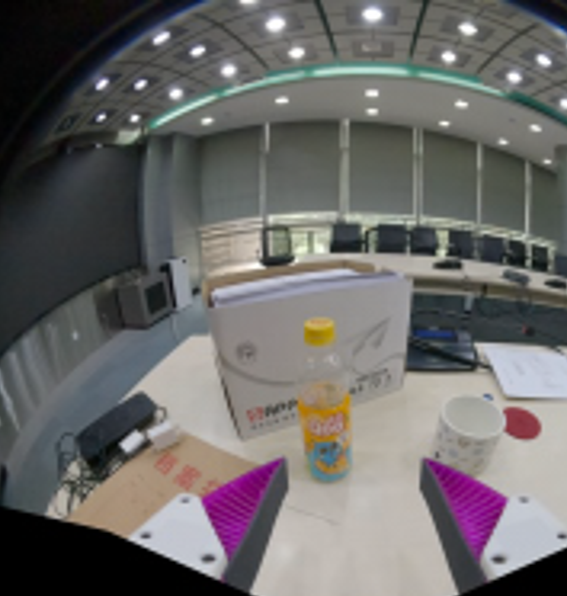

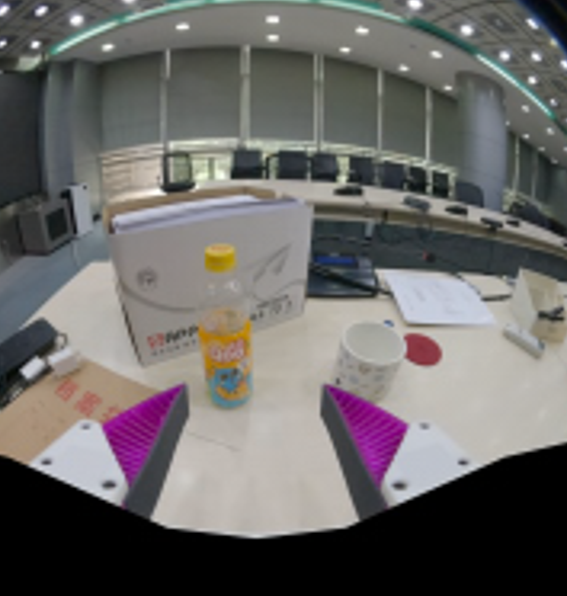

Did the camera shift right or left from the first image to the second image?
right
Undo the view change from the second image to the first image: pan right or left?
right
